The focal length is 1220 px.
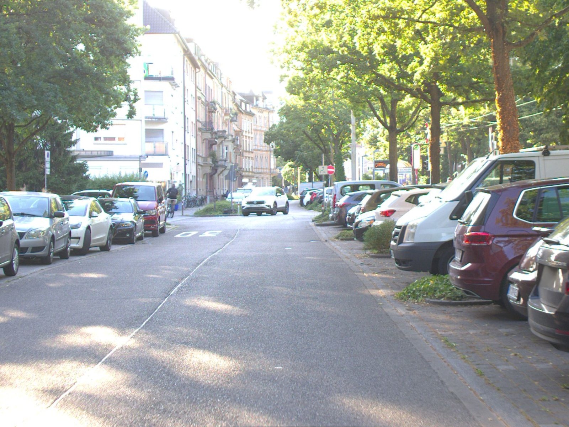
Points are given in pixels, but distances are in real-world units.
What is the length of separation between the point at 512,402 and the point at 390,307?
22.7 ft

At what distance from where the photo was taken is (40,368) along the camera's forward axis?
1043 centimetres

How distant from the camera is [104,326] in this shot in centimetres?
1364

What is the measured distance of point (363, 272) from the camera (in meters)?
21.4

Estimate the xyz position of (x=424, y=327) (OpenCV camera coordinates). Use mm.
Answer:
(1541, 1252, 13439)

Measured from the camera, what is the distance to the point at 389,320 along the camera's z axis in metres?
14.3

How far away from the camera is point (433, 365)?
1067 cm

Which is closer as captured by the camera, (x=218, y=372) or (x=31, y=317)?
(x=218, y=372)

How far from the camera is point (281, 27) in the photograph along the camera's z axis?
52.7 meters

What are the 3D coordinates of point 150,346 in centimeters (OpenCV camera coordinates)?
(-128, 126, 1166)

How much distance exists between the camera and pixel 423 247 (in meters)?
17.9

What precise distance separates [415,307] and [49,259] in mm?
12606

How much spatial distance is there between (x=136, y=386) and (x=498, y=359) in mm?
3478

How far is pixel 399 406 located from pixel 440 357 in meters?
2.60

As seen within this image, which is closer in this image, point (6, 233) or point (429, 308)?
point (429, 308)

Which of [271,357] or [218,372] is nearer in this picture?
[218,372]

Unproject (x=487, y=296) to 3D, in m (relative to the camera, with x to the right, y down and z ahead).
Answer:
(2.27, 0.92, 13.64)

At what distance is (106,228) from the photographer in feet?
101

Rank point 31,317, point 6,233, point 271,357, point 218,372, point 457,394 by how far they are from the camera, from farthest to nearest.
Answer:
point 6,233 → point 31,317 → point 271,357 → point 218,372 → point 457,394

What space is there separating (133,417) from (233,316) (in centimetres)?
633

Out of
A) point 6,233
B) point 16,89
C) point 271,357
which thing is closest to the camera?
point 271,357

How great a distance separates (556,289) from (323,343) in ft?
12.7

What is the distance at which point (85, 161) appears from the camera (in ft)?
237
